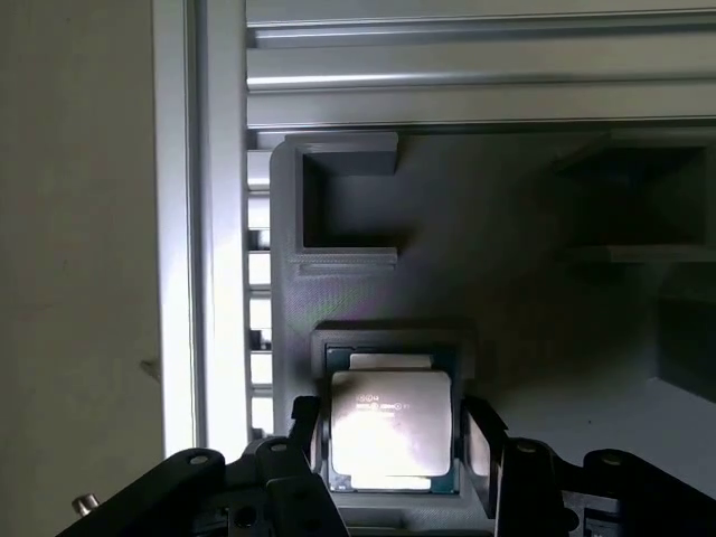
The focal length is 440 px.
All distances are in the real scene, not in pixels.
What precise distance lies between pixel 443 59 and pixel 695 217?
102 mm

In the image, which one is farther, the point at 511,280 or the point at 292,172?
the point at 511,280

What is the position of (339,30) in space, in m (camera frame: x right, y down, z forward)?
(-0.007, -0.096, 0.172)

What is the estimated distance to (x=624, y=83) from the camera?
0.543 feet

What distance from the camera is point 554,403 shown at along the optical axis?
0.542 ft

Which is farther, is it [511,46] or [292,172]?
[511,46]

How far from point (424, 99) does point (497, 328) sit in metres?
0.09

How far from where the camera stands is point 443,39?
0.17m

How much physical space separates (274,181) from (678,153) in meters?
0.13

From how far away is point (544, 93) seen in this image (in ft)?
0.55

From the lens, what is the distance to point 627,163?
14.3 centimetres

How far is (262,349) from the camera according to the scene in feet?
0.58

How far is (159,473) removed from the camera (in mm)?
89

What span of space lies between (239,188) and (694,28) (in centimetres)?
18.4

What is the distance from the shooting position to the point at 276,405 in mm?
171

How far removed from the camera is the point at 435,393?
152 millimetres

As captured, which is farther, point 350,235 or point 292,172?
point 350,235

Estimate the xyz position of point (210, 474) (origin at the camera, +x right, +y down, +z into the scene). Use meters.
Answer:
(-0.031, 0.042, 0.092)

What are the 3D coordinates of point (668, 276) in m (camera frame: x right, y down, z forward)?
(0.114, 0.001, 0.160)

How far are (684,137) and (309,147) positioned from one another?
107 mm

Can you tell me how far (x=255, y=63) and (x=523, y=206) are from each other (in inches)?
4.62
